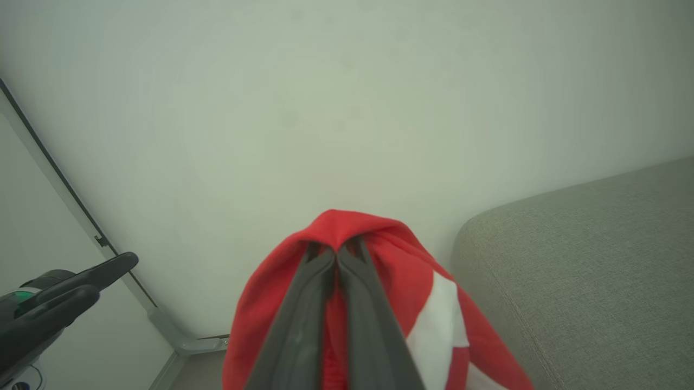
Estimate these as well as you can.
how much further back is the spot at pixel (97, 313) compared to the spot at pixel (81, 14)
Answer in centimeters. Return JSON.
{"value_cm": 18.5}

Please tell me the depth of the spot at pixel (128, 288) as seen from the camera. Answer in centimeters. Return JSON.
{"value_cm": 78.5}

What's the additional depth of the spot at pixel (149, 206) compared with the spot at pixel (272, 60), in centimeters? Return JSON.
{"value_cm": 19.0}

